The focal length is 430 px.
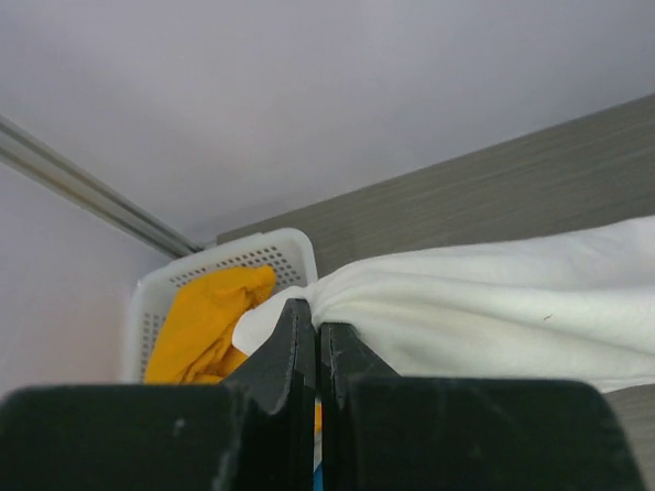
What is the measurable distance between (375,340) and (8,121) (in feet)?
1.568

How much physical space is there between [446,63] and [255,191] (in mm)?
293

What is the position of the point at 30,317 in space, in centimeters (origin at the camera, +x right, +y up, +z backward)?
(-29.9, -7.2, -42.7)

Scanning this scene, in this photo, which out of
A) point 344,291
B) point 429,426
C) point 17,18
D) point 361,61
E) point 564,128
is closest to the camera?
point 429,426

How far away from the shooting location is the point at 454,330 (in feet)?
0.470

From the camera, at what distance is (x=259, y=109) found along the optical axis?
1.564 feet

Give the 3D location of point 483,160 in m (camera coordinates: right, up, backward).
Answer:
(0.212, 0.115, -0.588)

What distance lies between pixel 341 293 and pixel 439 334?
0.037 meters

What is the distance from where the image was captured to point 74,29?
1.204 feet

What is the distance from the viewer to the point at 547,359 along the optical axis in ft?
0.497

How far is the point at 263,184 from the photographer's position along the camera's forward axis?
59.5 centimetres

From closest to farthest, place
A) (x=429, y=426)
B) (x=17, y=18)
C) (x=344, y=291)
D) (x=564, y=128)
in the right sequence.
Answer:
1. (x=429, y=426)
2. (x=344, y=291)
3. (x=17, y=18)
4. (x=564, y=128)

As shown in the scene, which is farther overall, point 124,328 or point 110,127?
point 124,328

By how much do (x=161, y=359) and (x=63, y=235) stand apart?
0.611 feet

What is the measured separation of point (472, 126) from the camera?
54.9cm

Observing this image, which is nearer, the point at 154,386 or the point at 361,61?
the point at 154,386

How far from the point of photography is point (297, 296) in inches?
5.76

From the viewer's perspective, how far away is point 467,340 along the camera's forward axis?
5.69 inches

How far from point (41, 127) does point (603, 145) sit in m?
0.653

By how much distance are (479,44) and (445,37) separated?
0.041m

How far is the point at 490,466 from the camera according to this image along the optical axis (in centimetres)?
3.0

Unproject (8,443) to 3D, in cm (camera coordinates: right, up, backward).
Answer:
(-2.3, -1.4, -3.1)
